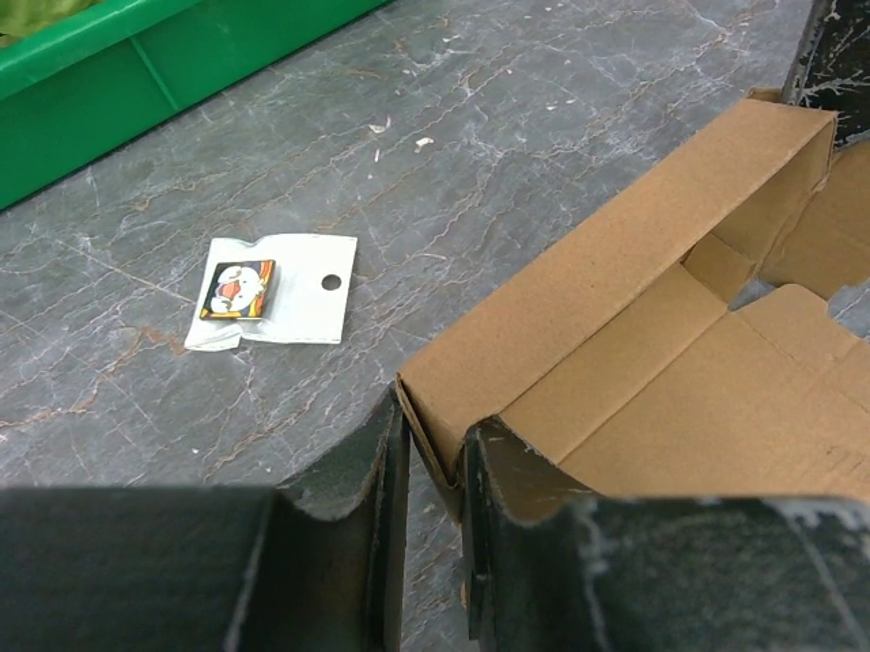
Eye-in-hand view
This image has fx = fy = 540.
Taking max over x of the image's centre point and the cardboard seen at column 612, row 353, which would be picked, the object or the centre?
The object.

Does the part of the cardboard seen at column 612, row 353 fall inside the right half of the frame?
Yes.

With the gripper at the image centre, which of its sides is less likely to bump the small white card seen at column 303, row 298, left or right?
Right.

